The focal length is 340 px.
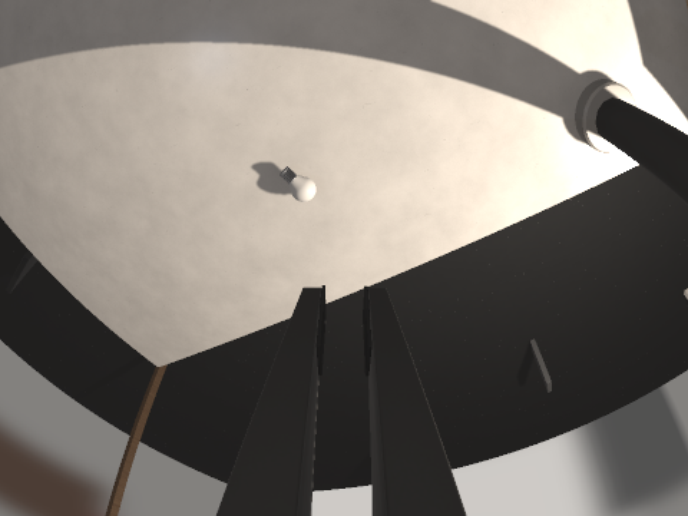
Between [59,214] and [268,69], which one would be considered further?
[59,214]

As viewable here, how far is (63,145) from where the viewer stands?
339 millimetres

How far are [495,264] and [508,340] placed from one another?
27.77 inches

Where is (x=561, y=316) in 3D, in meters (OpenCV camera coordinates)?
(1.401, 0.375, 1.891)

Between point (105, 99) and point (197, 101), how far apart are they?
127mm

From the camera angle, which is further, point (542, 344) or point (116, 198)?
point (542, 344)

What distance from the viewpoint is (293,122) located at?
33.9cm

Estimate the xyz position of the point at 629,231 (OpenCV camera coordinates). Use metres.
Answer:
(1.624, -0.151, 1.474)

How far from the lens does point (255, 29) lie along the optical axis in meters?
0.276

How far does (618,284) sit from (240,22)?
2.407 meters

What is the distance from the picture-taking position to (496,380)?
2.339 meters

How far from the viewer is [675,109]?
0.916 feet

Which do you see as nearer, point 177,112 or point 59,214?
point 177,112

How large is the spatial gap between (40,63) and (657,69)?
0.779 m

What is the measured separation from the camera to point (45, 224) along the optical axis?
41.8cm

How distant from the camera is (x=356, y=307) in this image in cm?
184.1

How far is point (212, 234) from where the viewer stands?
16.90 inches
